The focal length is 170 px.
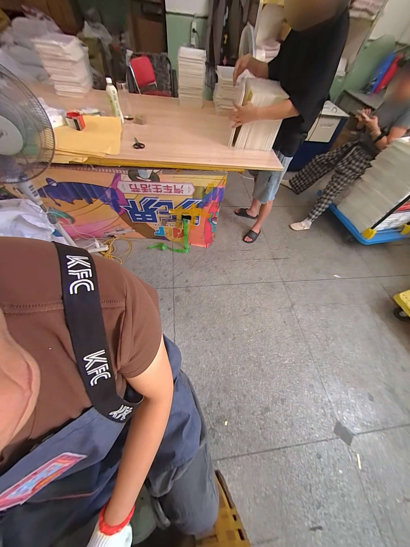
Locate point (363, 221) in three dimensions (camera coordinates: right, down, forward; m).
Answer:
(1.493, -0.487, 1.631)

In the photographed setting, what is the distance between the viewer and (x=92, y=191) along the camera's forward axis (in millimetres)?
1138

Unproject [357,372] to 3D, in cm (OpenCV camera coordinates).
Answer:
(105.4, 68.4, 119.7)

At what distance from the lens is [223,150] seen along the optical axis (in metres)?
1.122

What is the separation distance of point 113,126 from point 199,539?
1910mm

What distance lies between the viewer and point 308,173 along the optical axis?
2.040 metres

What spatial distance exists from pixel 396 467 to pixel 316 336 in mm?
724

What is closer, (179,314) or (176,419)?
(176,419)

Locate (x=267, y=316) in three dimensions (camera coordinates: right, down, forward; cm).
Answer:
(48.8, 33.4, 136.2)

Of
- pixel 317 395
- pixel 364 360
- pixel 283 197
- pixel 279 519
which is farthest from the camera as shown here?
pixel 283 197

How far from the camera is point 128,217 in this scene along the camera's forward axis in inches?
54.90

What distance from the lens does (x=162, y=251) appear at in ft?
5.250

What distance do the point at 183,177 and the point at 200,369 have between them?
123.8 cm

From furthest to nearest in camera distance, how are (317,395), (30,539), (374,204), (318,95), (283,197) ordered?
(283,197) → (374,204) → (317,395) → (318,95) → (30,539)

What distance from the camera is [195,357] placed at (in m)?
1.165

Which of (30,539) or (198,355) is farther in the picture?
(198,355)

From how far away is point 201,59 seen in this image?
49.89 inches

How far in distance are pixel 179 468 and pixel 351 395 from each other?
4.200ft

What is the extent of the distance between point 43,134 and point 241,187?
1834 millimetres

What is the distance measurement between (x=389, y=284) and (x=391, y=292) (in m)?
0.088

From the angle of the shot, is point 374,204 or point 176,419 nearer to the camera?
point 176,419

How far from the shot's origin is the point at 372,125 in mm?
1440

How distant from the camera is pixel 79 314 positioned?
0.554 ft
